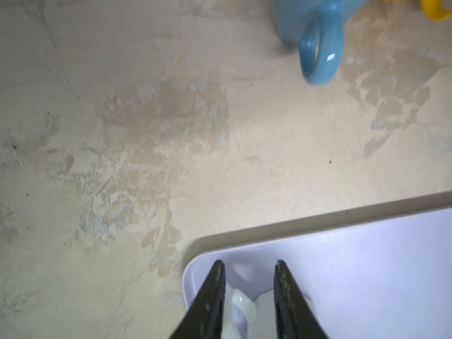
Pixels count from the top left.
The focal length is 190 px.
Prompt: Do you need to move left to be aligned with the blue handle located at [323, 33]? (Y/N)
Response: N

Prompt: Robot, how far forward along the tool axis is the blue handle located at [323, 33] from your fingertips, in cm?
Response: approx. 7.4 centimeters

